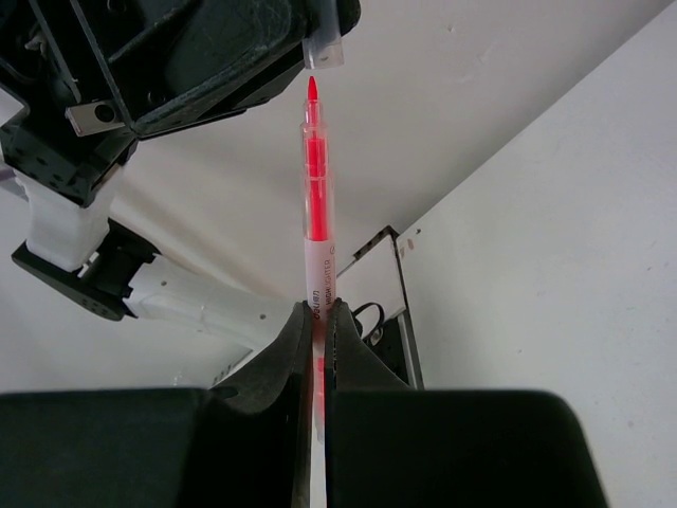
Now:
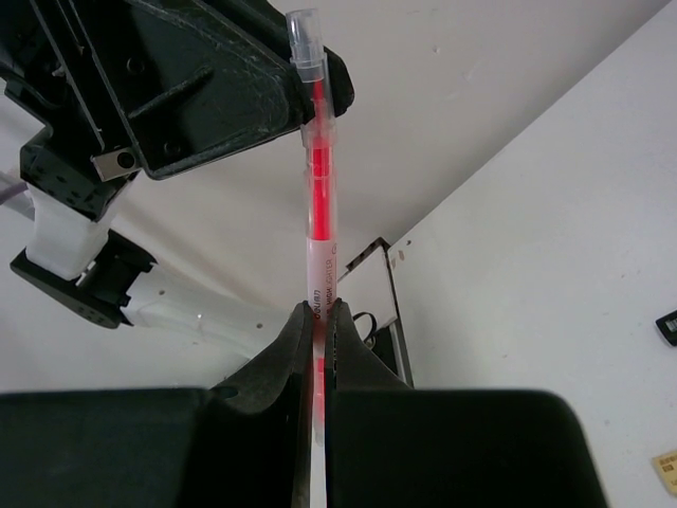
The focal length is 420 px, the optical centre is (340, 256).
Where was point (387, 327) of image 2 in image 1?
[395, 318]
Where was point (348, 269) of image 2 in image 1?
[355, 257]
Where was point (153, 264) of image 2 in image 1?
[156, 254]
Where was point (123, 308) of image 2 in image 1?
[125, 300]
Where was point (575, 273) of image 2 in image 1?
[596, 265]
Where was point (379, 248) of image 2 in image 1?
[387, 236]
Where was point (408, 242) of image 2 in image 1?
[418, 231]
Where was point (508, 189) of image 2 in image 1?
[523, 177]
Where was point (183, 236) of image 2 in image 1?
[187, 223]
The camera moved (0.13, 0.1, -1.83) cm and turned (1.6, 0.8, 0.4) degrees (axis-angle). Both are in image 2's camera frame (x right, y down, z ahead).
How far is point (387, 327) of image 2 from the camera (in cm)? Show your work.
Match in image 1: (395, 318)
Lens distortion: small
Corrected for the turn = (395, 318) rotated by (-1.6, -0.8, -0.4) degrees = (390, 330)
Parallax in x = 390 - 387 = 3 px, too small to triangulate
Depth ≈ 59.2 cm
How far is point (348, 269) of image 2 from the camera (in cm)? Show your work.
Match in image 1: (355, 257)
Lens distortion: small
Corrected for the turn = (355, 257) rotated by (-1.6, -0.8, -0.4) degrees = (349, 269)
Parallax in x = 349 - 348 = 1 px, too small to triangulate
Depth ≈ 80.3 cm
